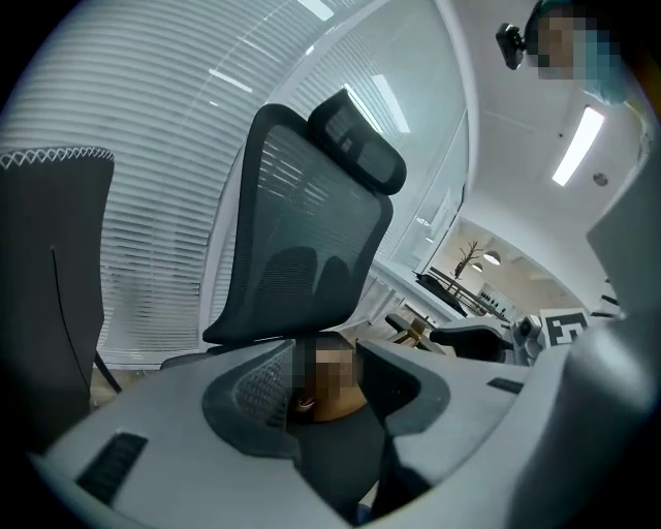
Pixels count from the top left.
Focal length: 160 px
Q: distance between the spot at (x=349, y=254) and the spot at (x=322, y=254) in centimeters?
Roughly 10.7 cm.
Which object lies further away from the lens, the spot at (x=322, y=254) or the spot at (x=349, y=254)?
The spot at (x=349, y=254).
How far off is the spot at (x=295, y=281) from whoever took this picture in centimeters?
Roughly 37.6 cm.
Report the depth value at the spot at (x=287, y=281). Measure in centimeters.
Roughly 36.0 cm.
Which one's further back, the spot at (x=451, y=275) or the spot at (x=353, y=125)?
The spot at (x=451, y=275).
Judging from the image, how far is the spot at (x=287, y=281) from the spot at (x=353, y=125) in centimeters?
Roughly 43.8 cm.
